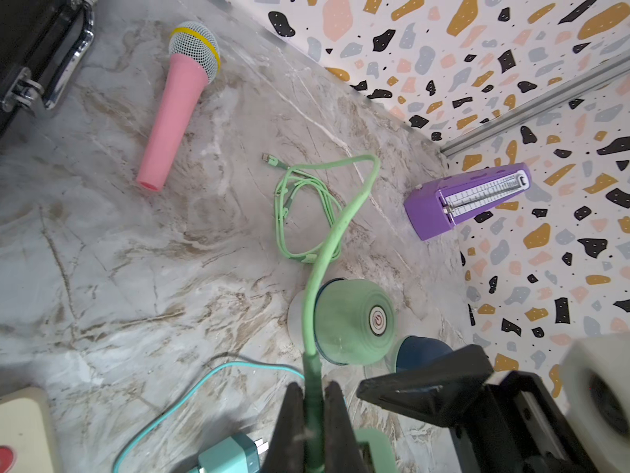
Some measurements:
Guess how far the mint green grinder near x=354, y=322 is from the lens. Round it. about 0.25 meters
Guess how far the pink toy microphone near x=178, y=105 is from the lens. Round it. about 0.27 meters
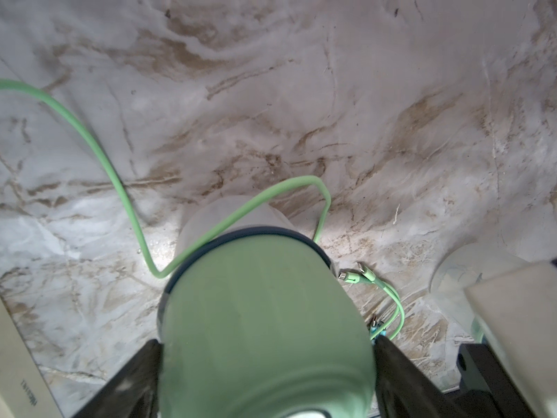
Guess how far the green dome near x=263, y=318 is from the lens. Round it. about 0.07 meters
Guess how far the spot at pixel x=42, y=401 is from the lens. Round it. about 0.16 meters
